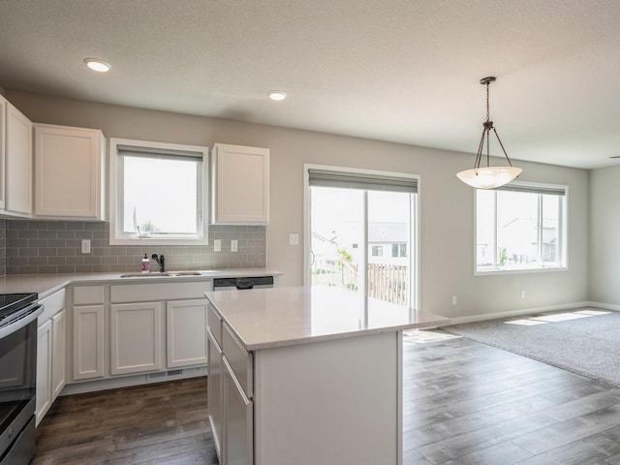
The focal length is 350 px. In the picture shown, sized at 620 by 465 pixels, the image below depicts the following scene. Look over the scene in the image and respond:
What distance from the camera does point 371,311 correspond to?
65.9 inches

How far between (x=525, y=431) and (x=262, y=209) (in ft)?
8.80

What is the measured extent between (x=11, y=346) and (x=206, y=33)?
199 cm

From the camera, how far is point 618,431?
2.23 m

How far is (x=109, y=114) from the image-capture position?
3.28m

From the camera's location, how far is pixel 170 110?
11.3 ft

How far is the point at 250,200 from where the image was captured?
3430mm

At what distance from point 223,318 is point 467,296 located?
4.48m

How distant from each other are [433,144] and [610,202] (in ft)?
12.4

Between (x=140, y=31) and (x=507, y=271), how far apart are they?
560cm

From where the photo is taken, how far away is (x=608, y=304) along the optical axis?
6.05 metres

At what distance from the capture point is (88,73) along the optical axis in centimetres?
267

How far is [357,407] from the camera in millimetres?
1388

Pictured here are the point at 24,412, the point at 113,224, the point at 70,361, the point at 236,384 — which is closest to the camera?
the point at 236,384

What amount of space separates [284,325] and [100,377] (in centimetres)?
222

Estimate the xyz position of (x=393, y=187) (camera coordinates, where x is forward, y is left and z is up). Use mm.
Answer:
(4590, -1098, 590)

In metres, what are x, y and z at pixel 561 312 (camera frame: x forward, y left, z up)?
(5.75, -4.13, -1.31)

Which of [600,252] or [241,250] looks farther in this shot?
[600,252]

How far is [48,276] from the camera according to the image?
289 centimetres

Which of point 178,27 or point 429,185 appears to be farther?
point 429,185

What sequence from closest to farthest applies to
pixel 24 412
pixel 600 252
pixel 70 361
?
1. pixel 24 412
2. pixel 70 361
3. pixel 600 252

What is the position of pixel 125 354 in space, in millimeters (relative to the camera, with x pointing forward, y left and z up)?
(2842, 1497, -986)

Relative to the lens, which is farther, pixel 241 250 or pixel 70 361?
pixel 241 250
